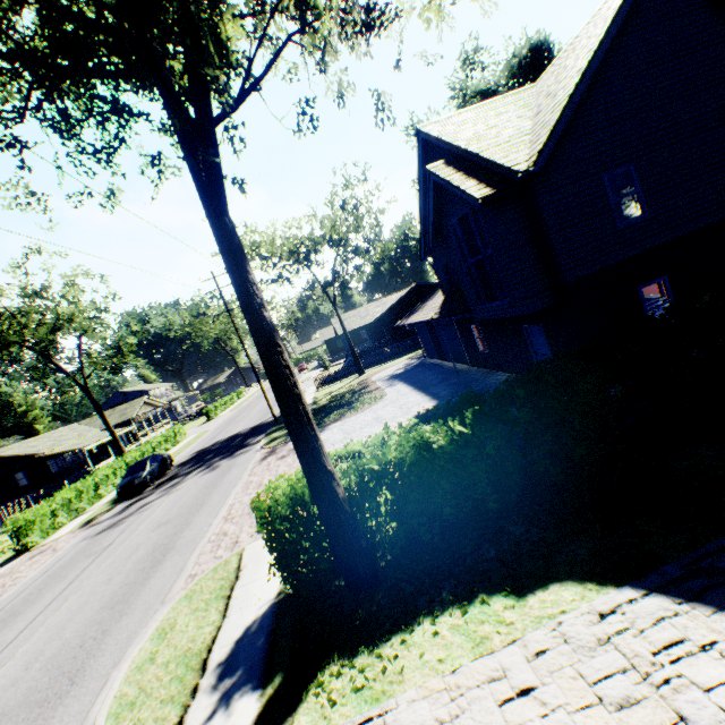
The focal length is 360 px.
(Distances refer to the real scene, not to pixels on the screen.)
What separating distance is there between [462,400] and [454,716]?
5095 mm

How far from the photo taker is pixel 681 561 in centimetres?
499

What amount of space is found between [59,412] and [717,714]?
95.5 meters

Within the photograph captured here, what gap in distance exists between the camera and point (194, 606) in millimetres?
8266

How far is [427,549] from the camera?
7.21 m

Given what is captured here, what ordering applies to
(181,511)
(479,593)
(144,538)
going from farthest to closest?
(181,511), (144,538), (479,593)

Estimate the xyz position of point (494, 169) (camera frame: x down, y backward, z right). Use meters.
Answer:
(-6.05, -11.35, 4.13)

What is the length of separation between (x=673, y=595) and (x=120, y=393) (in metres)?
84.7

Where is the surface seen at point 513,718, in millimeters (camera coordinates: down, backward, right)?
(3929, -3998, 1668)

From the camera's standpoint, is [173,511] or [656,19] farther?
[173,511]

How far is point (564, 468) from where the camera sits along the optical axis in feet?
24.1

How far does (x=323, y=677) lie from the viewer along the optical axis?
5.38 metres

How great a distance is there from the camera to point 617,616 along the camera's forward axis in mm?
4605

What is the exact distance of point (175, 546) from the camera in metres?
12.3

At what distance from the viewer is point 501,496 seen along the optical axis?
7887 mm

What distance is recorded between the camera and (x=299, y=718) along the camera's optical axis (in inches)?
194

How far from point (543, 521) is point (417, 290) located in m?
37.9

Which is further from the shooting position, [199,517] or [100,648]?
[199,517]

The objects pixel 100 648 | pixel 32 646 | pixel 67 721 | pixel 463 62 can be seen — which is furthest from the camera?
pixel 463 62

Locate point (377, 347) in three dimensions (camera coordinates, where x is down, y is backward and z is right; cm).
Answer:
(-199, -4706, 199)

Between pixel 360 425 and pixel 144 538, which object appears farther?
pixel 360 425

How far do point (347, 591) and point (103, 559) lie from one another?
40.2 feet

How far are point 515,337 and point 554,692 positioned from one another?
12.6m
